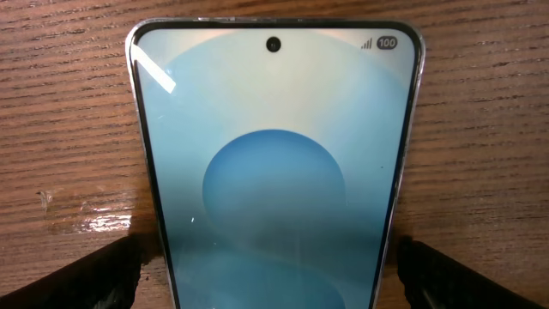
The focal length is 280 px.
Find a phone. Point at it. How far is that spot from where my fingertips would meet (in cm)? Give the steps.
Where the fingertips would meet: pixel (272, 253), depth ~ 9.5 cm
Phone: pixel (275, 98), depth ~ 7.0 cm
Ahead = object depth - fingertip depth = 7.0 - 9.5 = -2.5 cm
Right of the fingertips ~ 0.1 cm
Down from the fingertips ~ -4.8 cm
Distance = sqrt(ahead**2 + right**2 + down**2) = sqrt((-2.5)**2 + 0.1**2 + (-4.8)**2) = 5.4 cm
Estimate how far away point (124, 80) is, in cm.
7.6
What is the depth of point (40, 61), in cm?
7.4
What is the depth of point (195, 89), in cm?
7.0
